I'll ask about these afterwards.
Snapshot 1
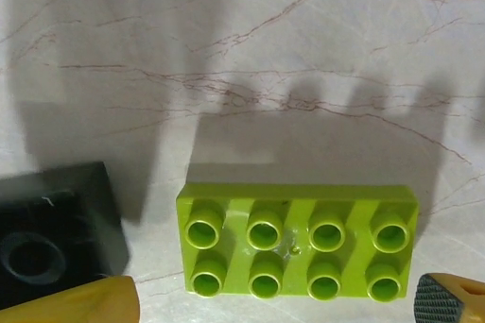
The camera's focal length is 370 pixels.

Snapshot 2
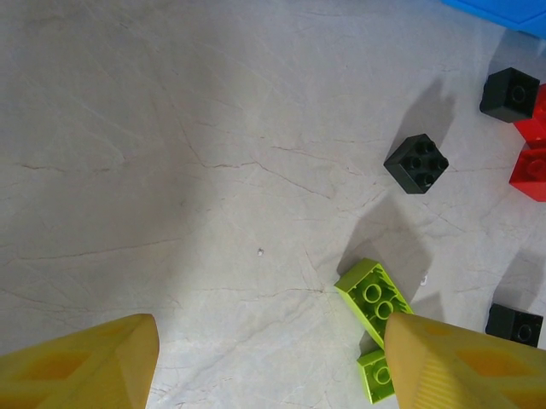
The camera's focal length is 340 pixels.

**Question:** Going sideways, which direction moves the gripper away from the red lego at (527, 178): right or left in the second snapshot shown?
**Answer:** left

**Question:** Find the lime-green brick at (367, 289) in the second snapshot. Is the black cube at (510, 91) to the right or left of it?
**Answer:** right

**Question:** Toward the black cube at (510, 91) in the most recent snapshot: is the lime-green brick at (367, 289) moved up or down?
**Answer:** up

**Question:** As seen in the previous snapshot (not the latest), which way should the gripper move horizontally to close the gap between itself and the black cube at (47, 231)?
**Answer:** left

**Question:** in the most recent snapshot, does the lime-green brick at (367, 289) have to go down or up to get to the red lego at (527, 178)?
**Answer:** up

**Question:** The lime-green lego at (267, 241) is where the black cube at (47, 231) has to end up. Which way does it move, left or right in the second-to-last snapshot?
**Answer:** right

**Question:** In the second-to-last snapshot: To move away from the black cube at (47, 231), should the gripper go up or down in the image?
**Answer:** down

